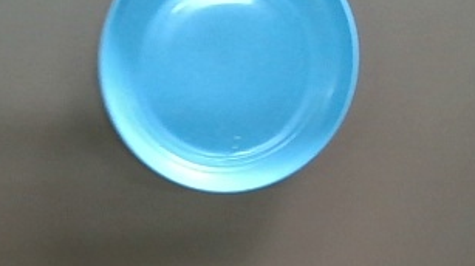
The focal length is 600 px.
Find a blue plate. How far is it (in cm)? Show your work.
Pixel: (231, 51)
Edge pixels: (99, 59), (358, 59)
Span in pixels = 358 - 99 = 259 px
Actual span: about 19.7 cm
Depth = focal length * actual span / span in pixels = 600 * 19.7 / 259 = 45.6 cm
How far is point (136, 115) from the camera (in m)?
0.47
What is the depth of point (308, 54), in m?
0.47
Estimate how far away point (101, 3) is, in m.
0.45
